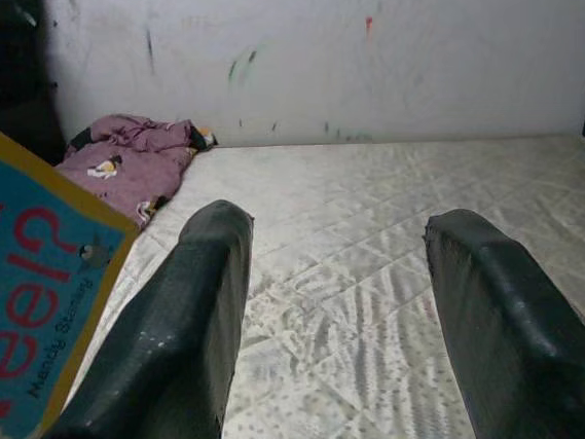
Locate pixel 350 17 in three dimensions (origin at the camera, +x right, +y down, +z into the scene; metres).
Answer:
(0.181, -0.634, 1.284)

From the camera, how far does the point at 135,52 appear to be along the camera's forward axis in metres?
1.41

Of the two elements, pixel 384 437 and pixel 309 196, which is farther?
pixel 309 196

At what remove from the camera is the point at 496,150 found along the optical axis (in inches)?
50.51

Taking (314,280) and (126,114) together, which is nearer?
(314,280)

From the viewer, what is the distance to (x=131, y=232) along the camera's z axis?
0.940 feet

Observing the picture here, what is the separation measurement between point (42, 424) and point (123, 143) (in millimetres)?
1315

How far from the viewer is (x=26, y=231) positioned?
227 mm

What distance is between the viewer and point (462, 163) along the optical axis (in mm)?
1205

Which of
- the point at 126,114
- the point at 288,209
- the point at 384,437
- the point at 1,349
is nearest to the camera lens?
the point at 1,349

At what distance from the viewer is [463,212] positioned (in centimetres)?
9.5

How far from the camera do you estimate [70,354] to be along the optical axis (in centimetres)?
25.4

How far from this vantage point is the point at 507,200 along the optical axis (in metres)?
0.98

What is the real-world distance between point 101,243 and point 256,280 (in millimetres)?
531

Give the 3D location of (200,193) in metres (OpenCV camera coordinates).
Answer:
(-0.251, -0.072, 1.159)

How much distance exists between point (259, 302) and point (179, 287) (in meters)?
0.68

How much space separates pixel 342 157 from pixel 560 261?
712 millimetres

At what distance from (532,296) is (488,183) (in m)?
1.13

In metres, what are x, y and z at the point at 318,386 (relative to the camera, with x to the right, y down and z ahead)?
(0.035, 0.222, 0.566)

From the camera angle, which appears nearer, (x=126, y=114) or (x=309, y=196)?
(x=309, y=196)

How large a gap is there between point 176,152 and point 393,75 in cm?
75.1

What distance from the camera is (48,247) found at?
0.24 meters

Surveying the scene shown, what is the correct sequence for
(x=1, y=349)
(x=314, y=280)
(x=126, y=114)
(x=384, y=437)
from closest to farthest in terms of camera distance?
(x=1, y=349)
(x=384, y=437)
(x=314, y=280)
(x=126, y=114)
